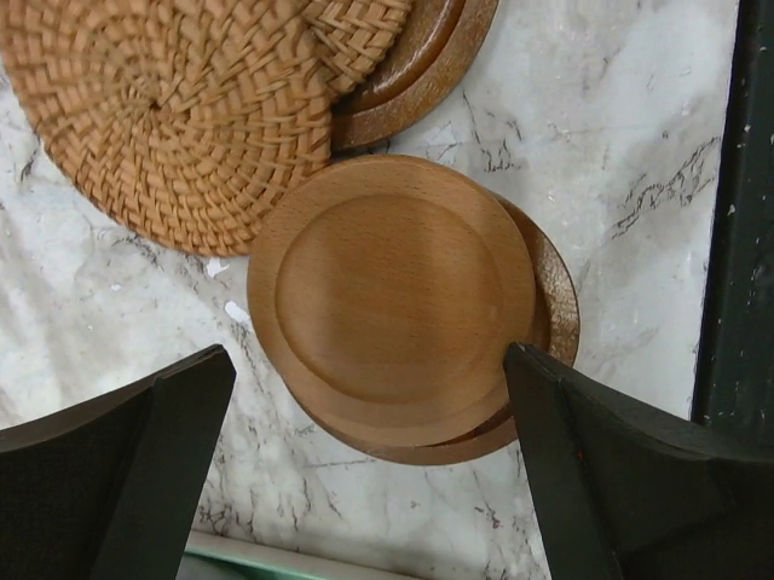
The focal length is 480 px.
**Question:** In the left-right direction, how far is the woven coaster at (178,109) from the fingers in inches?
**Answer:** Left by 2.2 inches.

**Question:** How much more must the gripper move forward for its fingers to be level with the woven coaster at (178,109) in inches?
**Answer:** 2.0 inches.

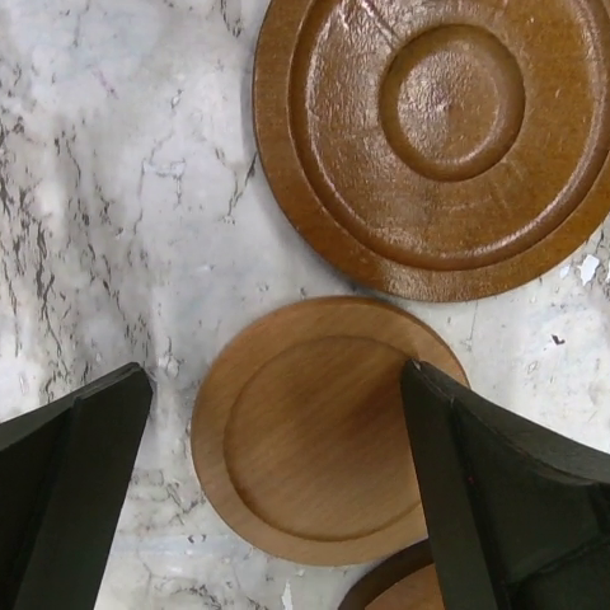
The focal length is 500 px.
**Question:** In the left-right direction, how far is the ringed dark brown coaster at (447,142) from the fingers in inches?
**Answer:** Right by 1.9 inches.

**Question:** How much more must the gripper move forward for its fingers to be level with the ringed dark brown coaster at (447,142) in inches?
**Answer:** 1.7 inches.

